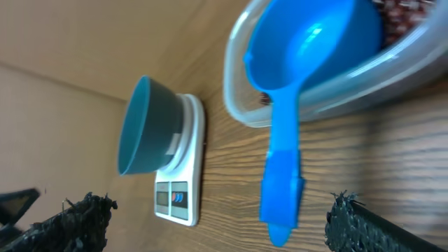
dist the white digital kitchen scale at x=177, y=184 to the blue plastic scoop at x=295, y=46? approx. 273 millimeters
